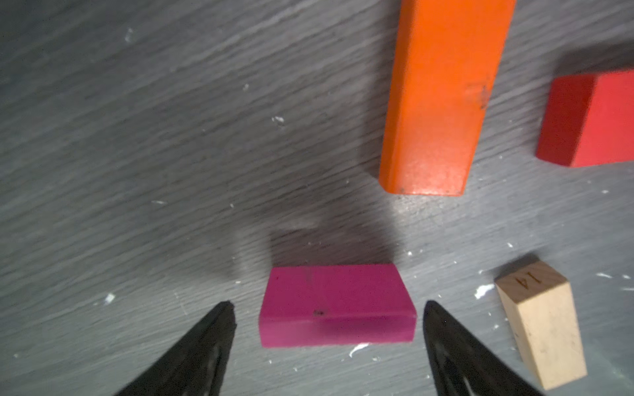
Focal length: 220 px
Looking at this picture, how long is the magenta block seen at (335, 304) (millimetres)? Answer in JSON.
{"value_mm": 59}
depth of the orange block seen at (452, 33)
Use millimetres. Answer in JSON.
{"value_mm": 62}
